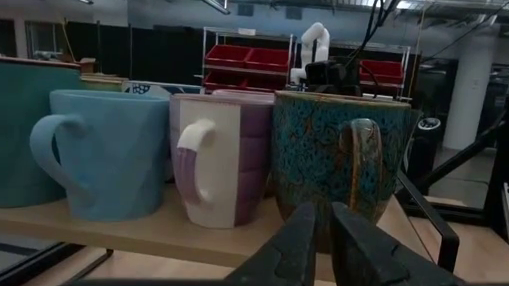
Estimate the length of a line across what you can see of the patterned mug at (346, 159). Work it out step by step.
Real size ≈ 8.7 cm
Edge pixels: (272, 154), (399, 163)
Apparent size = √((399 − 272)² + (163 − 154)²) = 127 px
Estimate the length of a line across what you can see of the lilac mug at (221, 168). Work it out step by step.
Real size ≈ 10.4 cm
Edge pixels: (221, 94), (221, 227)
Apparent size = 227 − 94 = 133 px
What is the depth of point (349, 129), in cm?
18.6
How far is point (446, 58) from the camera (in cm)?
454.7
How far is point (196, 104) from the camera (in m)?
0.23
